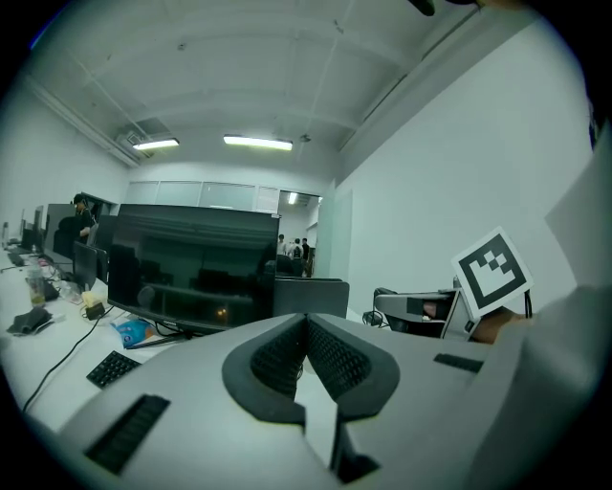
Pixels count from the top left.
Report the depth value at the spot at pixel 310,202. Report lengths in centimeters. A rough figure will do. 401 cm
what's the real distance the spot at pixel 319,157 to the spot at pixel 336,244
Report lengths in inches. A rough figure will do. 98 in
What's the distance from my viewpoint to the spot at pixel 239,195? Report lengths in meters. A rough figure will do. 3.13 m
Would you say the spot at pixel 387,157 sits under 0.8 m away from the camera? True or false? False
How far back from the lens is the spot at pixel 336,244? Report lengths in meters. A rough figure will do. 3.07 m
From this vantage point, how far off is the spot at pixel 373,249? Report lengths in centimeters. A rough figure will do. 193 cm
